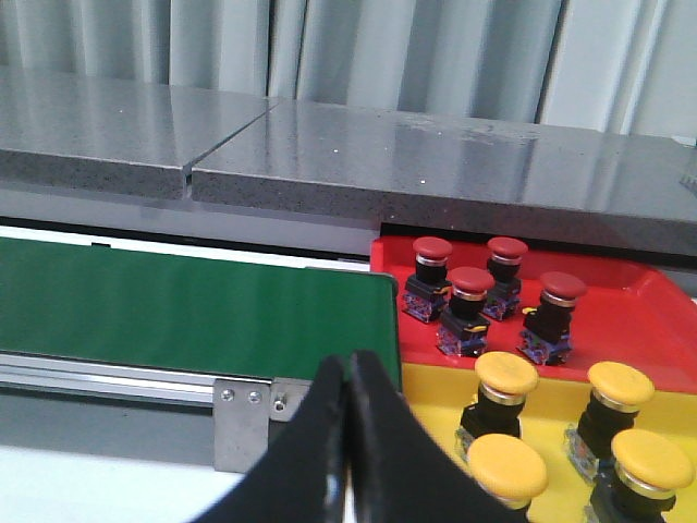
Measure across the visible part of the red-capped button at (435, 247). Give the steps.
Physical size ≈ 3.6 cm
Edge pixels: (413, 247), (452, 247)
Apparent size = 452 - 413 = 39 px
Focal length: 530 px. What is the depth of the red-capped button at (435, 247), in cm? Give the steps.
Distance from the camera = focal length · physical size / apparent size = 530 · 3.6 / 39 = 48.9 cm
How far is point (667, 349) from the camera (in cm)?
51.1
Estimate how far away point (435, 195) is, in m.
0.586
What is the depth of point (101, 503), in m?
0.308
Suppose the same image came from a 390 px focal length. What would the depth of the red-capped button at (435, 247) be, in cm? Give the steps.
Distance from the camera = focal length · physical size / apparent size = 390 · 3.6 / 39 = 36.0 cm
